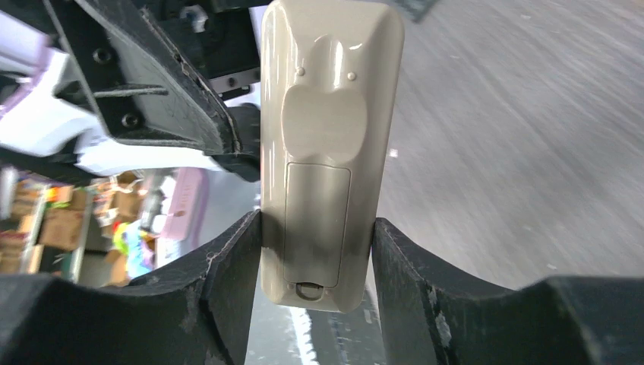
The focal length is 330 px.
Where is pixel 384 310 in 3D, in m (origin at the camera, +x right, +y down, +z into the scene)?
(0.022, 0.045, 0.117)

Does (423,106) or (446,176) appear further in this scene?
(423,106)

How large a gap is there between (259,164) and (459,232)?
24.5 cm

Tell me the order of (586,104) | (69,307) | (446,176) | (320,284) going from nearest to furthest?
(69,307) → (320,284) → (586,104) → (446,176)

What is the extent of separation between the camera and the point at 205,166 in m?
0.442

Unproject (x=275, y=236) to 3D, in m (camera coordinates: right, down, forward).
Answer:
(-0.020, 0.022, 0.139)

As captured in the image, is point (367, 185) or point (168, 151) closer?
point (367, 185)

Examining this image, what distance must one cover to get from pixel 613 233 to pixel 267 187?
0.257 meters

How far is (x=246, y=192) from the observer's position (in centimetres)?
61.7

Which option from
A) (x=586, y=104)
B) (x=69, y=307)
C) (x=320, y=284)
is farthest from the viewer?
(x=586, y=104)

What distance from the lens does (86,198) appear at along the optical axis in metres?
3.569

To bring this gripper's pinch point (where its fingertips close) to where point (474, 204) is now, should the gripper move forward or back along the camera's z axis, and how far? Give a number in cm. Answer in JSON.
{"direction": "forward", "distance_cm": 16.3}

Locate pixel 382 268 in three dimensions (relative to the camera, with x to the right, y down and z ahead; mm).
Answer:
(22, 31, 121)

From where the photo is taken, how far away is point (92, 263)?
131.25 inches

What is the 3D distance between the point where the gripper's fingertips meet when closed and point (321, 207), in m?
0.021

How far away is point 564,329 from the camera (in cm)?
3.6

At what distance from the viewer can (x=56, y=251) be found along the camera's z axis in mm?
3207

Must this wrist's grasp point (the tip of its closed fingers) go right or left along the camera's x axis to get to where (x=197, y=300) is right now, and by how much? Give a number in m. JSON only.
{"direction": "left", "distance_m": 0.025}

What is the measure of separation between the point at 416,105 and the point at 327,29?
0.304 meters

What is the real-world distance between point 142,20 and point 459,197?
295 millimetres

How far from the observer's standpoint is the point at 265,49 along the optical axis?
0.117 meters

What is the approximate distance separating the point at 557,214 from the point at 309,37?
25.7cm

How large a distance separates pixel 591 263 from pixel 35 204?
4293mm

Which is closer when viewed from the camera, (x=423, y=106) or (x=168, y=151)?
(x=423, y=106)

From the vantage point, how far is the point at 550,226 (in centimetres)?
26.5

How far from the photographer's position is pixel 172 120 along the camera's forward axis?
0.147m

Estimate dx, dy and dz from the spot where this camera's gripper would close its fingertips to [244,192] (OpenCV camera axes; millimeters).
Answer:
(-148, 0, 474)
